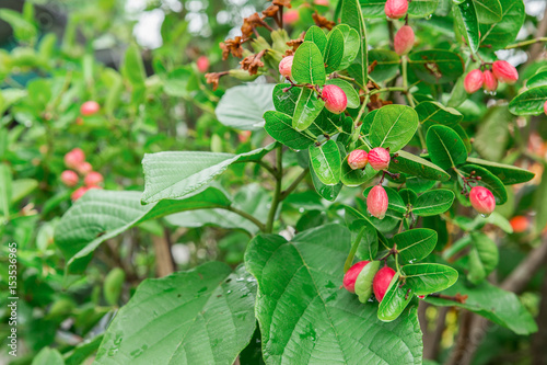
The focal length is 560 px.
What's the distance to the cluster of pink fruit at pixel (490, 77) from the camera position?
It's 29.7cm away.

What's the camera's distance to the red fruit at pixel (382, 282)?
Around 26.3cm.

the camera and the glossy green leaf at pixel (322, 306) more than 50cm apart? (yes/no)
No.

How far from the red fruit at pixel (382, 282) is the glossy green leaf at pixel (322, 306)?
About 4.0cm apart.

